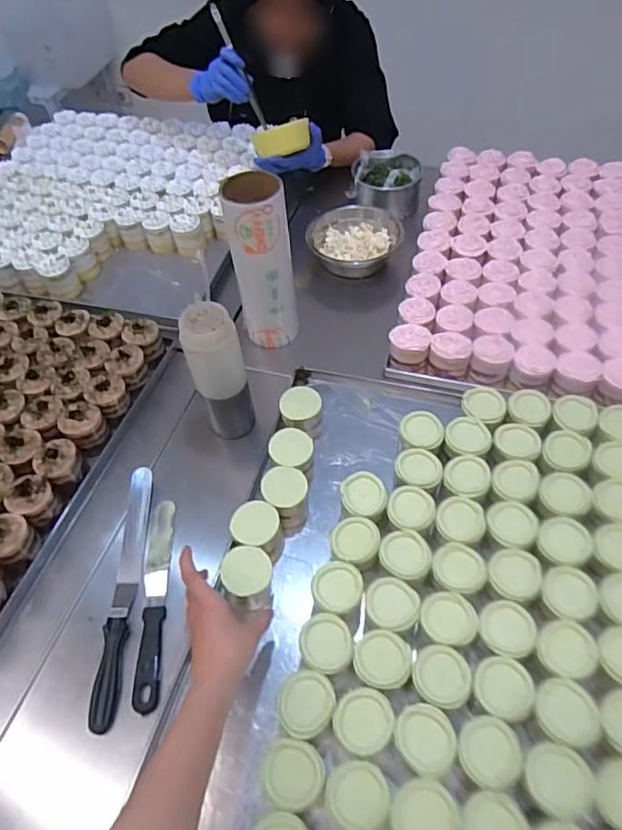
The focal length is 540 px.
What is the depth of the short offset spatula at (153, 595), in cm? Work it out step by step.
Edge pixels: (164, 501), (144, 716)
Actual size ~ 26.5 cm
Size in the image = sqrt((164 - 144)**2 + (716 - 501)**2) = 216 px
Distance from the camera = focal length * actual size / size in the image = 540 * 26.5 / 216 = 66.2 cm
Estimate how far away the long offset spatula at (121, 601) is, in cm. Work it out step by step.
Edge pixels: (146, 468), (98, 735)
Actual size ~ 33.7 cm
Size in the image = sqrt((146 - 98)**2 + (735 - 468)**2) = 271 px
Distance from the camera = focal length * actual size / size in the image = 540 * 33.7 / 271 = 67.2 cm
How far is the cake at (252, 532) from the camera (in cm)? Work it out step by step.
Edge pixels: (272, 506), (273, 563)
Actual size ~ 7.0 cm
Size in the image = sqrt((273 - 272)**2 + (563 - 506)**2) = 57 px
Distance from the camera = focal length * actual size / size in the image = 540 * 7.0 / 57 = 66.3 cm
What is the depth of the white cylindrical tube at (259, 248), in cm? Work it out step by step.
Edge pixels: (248, 170), (277, 348)
Actual size ~ 27.2 cm
Size in the image = sqrt((277 - 248)**2 + (348 - 170)**2) = 180 px
Distance from the camera = focal length * actual size / size in the image = 540 * 27.2 / 180 = 81.6 cm
